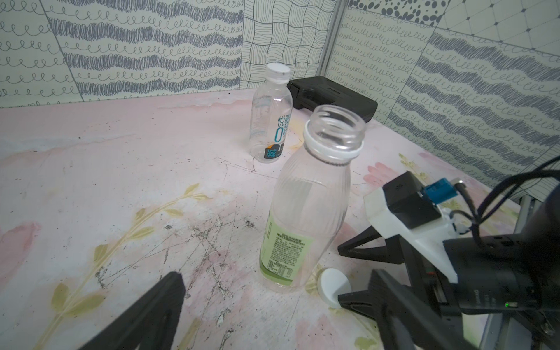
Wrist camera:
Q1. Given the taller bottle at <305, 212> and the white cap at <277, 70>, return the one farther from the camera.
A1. The white cap

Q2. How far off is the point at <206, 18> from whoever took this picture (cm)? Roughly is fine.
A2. ~51 centimetres

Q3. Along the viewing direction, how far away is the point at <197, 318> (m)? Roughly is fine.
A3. ~0.20 metres

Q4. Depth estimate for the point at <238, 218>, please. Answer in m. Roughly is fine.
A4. ~0.30 metres

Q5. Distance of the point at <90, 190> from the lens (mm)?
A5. ~286 millimetres

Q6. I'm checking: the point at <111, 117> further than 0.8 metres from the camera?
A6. No

